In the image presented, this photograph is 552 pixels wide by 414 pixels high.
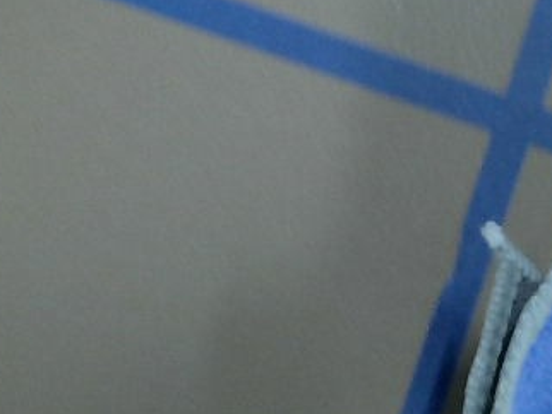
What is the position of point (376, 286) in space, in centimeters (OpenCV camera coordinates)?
(2.6, 2.0, 20.1)

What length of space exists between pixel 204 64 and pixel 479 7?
0.071 metres

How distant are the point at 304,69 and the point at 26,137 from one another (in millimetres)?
71

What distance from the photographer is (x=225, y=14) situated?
0.677 feet

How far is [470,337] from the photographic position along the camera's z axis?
199 mm

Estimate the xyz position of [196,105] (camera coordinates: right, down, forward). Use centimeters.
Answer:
(-2.0, -2.5, 20.7)

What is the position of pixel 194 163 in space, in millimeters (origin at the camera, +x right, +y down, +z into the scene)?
(-20, -11, 206)

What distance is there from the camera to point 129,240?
0.680ft

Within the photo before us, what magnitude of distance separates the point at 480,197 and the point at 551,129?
25 mm

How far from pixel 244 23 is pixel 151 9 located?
2.3 centimetres

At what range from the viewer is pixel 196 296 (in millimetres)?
205

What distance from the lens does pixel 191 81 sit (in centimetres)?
20.7

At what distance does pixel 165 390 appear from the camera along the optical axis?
0.205 metres

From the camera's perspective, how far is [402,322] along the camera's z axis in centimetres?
20.1

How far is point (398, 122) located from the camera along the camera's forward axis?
0.202 meters

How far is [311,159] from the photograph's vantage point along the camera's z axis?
0.204 metres

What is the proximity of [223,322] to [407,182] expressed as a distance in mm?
59

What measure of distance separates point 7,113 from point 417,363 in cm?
12.1
